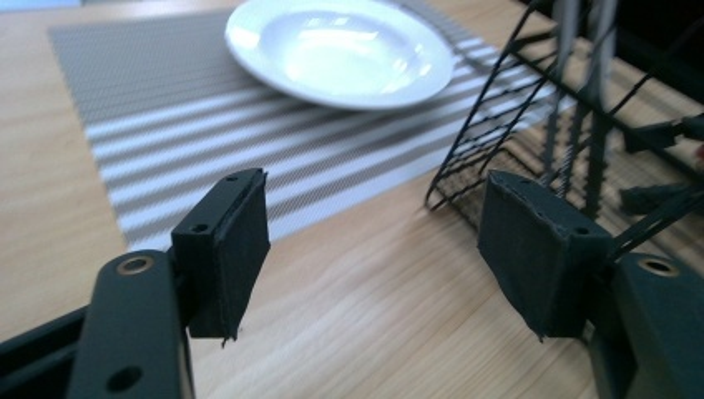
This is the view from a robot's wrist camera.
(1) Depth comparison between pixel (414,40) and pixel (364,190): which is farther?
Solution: pixel (414,40)
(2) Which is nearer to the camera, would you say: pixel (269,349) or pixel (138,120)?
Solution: pixel (269,349)
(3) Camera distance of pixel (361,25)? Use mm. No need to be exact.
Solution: roughly 390 mm
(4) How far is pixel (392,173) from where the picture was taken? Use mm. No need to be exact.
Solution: roughly 281 mm
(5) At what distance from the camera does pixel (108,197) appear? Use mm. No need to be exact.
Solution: roughly 227 mm
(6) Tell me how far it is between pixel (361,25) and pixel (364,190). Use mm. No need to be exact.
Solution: roughly 221 mm
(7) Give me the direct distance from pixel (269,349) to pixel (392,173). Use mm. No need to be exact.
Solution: roughly 155 mm
